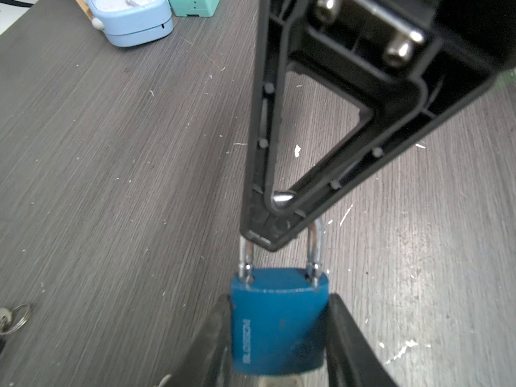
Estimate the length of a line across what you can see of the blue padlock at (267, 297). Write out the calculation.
Actual span ≈ 3.7 cm
Opposite edges: (231, 298), (328, 296)
Span in pixels = √((328 - 231)² + (298 - 296)²) = 97 px
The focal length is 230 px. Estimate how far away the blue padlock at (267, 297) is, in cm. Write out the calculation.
Depth = focal length · actual span / span in pixels = 230 · 3.7 / 97 = 8.8 cm
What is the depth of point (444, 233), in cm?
18.1
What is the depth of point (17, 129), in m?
0.27
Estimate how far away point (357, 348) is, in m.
0.07
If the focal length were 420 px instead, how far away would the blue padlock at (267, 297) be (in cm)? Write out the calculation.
Depth = focal length · actual span / span in pixels = 420 · 3.7 / 97 = 16.0 cm
